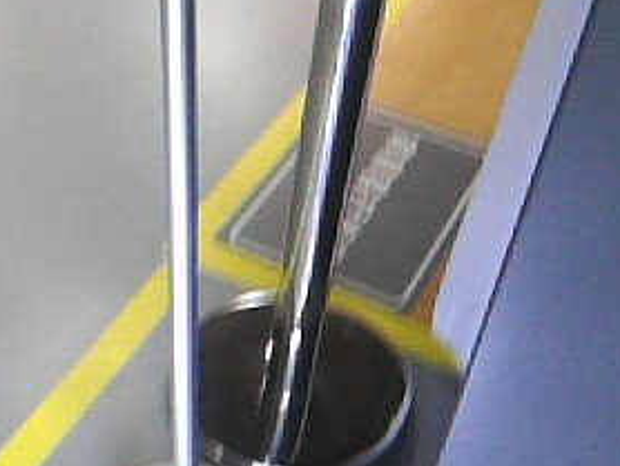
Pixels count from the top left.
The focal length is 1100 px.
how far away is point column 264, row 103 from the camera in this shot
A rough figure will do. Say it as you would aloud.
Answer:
One hundred eighty centimetres.
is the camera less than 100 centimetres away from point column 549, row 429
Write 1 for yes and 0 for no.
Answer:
1
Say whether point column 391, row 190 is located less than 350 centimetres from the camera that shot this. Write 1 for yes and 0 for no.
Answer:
1
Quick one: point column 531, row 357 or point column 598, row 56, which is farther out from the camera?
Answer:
Point column 531, row 357.
